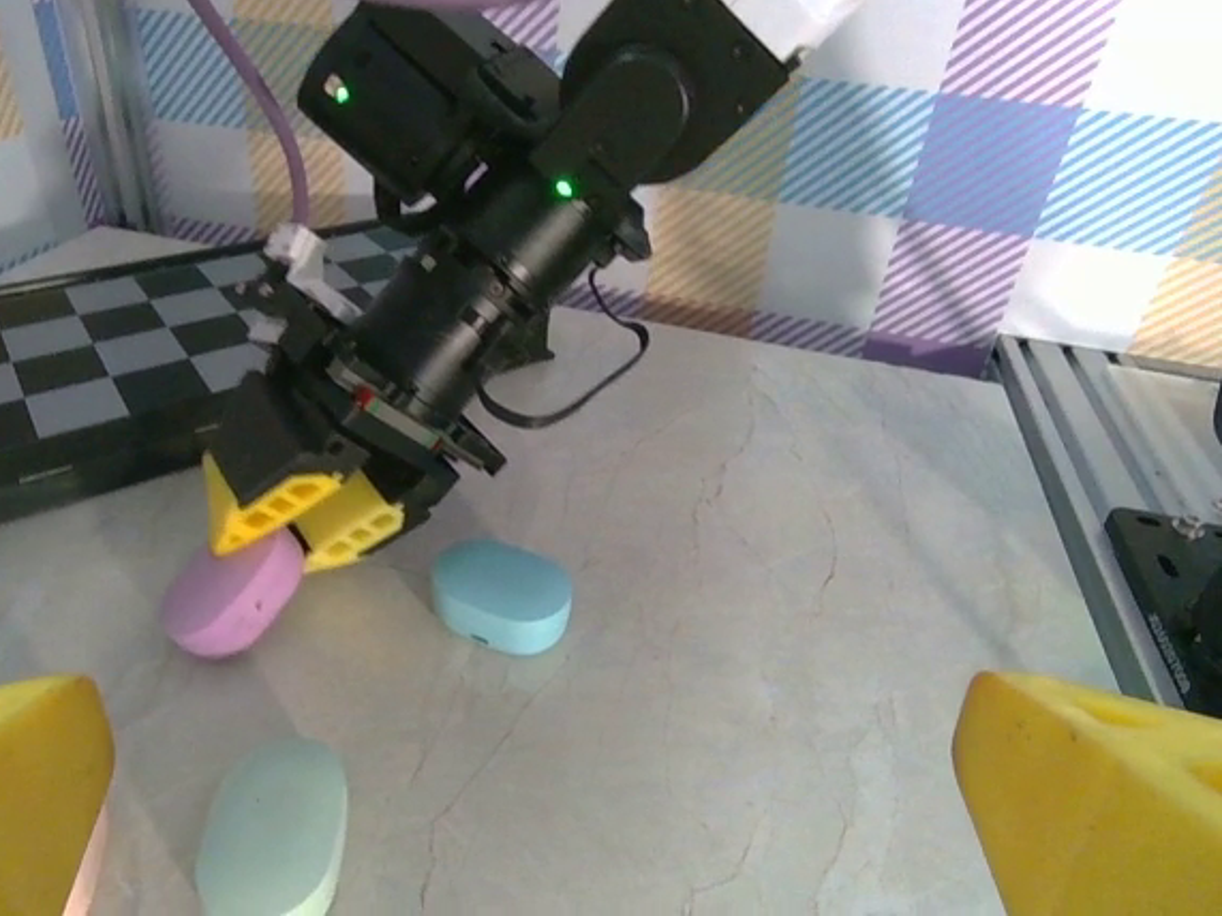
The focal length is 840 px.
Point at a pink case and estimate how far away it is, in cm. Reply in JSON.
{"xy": [225, 600], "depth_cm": 31.8}
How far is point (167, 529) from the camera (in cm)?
39.4
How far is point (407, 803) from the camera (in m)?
0.285
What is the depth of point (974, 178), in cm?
57.5
